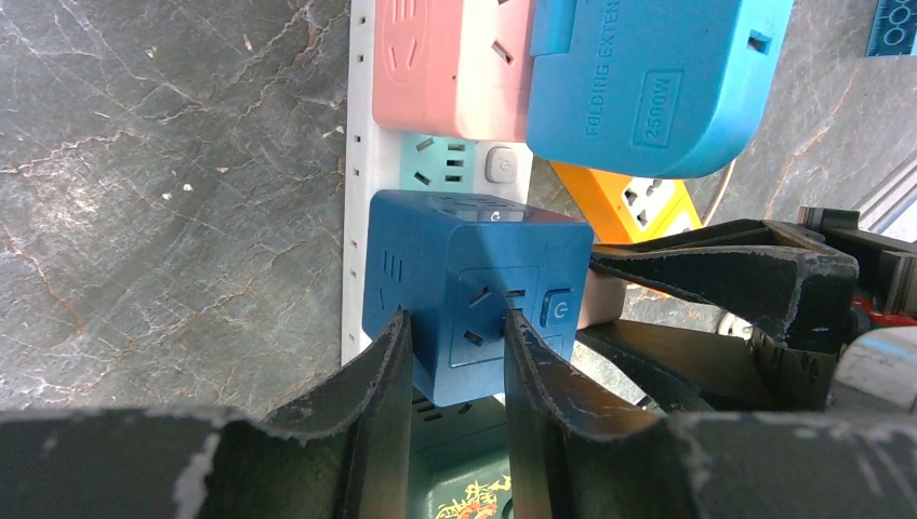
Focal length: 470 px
> If image x increased to the left instead, would the x of the white power strip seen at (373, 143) minus the x of the blue adapter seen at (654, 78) be negative or positive?
positive
> For someone opposite the camera, to bring the blue adapter closer to the white power strip, should I say move it to your left or right?
right
> Suppose the white power strip were placed in the blue adapter's spot. Would it appear smaller in the camera image than it does now?
no
